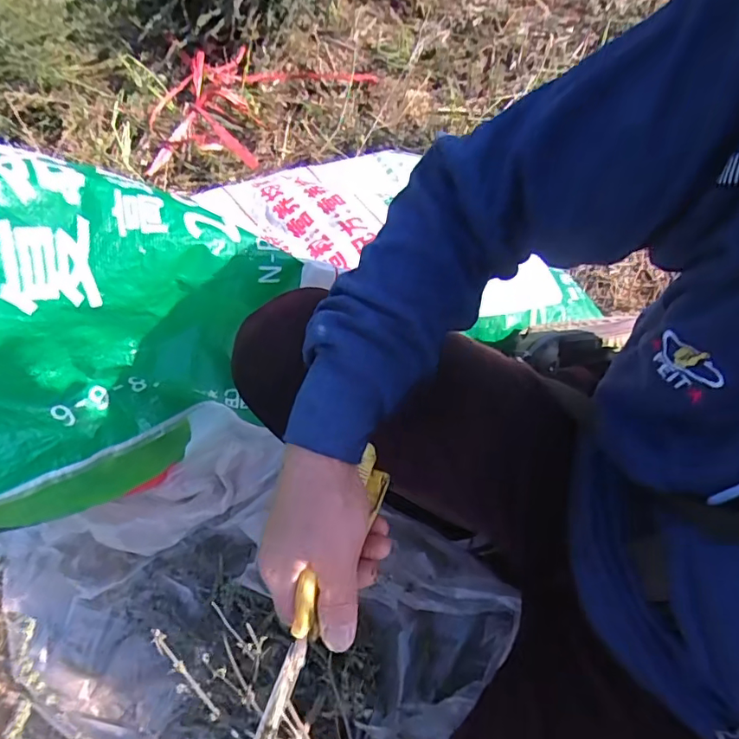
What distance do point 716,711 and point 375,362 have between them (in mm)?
307

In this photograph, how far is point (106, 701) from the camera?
0.63 m

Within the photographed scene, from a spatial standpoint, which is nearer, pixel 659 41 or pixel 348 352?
pixel 659 41

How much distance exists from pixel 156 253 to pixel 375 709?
54.2 cm

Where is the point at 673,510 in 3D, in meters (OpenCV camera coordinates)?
(0.171, 0.080, 0.294)

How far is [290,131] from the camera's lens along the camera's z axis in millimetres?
967

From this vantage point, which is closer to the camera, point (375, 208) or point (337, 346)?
point (337, 346)

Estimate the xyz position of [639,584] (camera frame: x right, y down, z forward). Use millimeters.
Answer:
(175, 139, 338)

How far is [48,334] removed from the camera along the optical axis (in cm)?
40.7

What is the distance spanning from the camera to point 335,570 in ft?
0.96

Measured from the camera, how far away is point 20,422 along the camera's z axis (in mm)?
434

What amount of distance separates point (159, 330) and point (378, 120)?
68.9cm

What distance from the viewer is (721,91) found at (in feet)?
0.65

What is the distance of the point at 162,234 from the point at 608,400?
13.37 inches

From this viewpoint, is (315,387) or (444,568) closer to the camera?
(315,387)

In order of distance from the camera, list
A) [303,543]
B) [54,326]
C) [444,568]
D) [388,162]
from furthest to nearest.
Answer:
[388,162] → [444,568] → [54,326] → [303,543]

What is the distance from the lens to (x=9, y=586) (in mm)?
680

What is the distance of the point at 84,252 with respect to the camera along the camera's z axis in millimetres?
388

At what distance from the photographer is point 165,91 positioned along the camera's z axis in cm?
97.8

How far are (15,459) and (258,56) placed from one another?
87.3cm

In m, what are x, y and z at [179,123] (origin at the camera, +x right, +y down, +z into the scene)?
(-0.348, -0.451, 0.957)

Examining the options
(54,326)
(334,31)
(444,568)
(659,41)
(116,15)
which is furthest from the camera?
(334,31)

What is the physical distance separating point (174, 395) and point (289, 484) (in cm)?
27.6
